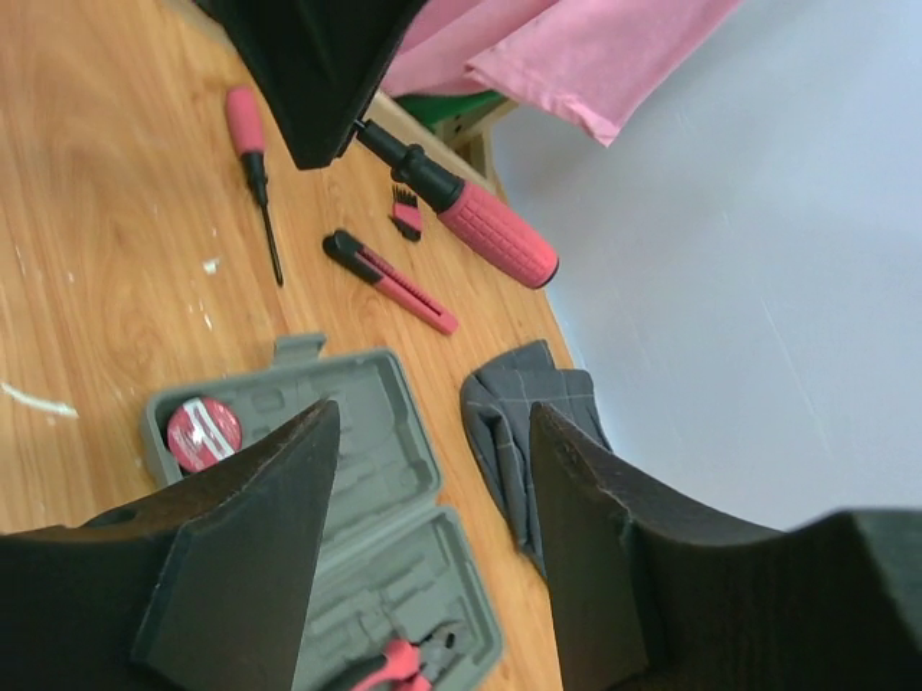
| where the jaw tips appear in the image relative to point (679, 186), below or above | below |
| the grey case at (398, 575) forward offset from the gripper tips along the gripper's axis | 1.8 inches |
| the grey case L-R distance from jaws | left 1.3 inches |
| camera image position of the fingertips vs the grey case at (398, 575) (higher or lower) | higher |
